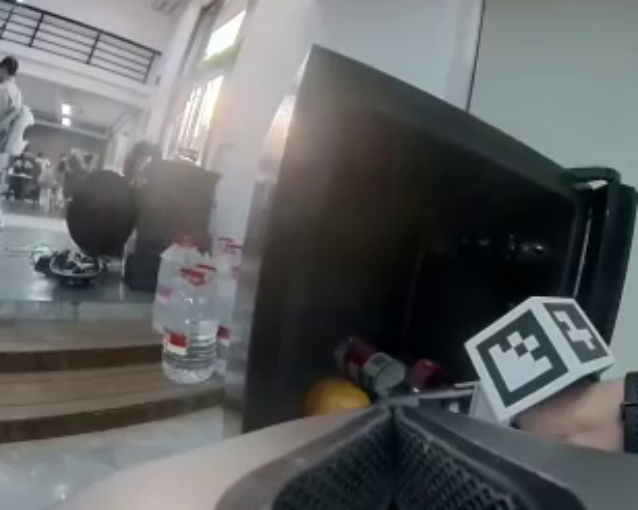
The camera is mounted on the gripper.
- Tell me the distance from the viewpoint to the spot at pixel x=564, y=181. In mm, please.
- 308 mm
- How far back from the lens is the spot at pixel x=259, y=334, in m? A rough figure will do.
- 0.24 m
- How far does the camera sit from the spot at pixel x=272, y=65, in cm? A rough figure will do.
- 272 cm
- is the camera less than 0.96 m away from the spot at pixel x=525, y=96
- no
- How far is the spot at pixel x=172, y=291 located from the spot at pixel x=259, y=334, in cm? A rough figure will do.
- 166 cm
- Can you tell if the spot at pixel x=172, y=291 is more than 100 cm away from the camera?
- yes
